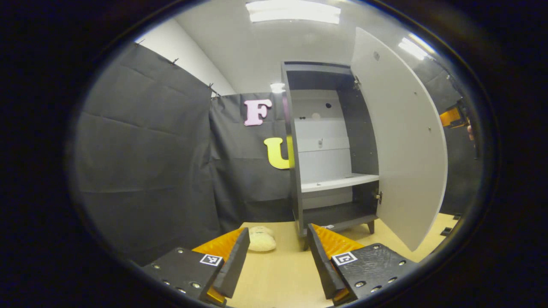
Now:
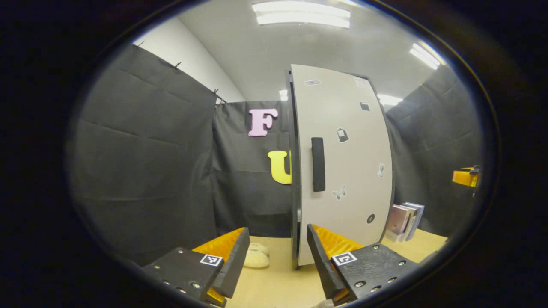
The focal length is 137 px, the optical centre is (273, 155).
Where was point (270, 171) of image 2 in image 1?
[267, 157]
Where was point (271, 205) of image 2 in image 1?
[271, 190]
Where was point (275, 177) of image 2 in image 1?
[272, 163]
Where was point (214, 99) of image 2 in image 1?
[209, 93]
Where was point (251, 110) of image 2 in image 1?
[245, 101]
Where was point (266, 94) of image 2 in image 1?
[257, 87]
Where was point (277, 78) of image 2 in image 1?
[268, 72]
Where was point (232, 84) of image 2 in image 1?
[224, 78]
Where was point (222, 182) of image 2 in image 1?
[221, 170]
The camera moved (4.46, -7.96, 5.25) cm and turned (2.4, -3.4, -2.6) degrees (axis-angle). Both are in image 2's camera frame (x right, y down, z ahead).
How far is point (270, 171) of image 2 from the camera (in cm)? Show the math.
In image 1: (267, 157)
Lens distortion: small
Corrected for the turn = (267, 157) rotated by (-2.4, 3.4, 2.6) degrees = (275, 163)
Disparity in y = 163 − 171 = -8 px, too small to triangulate
Depth by eye ≈ 114.1 cm
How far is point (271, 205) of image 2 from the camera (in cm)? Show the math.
In image 1: (271, 190)
Lens distortion: too large to triangulate
Depth by eye ≈ 103.2 cm
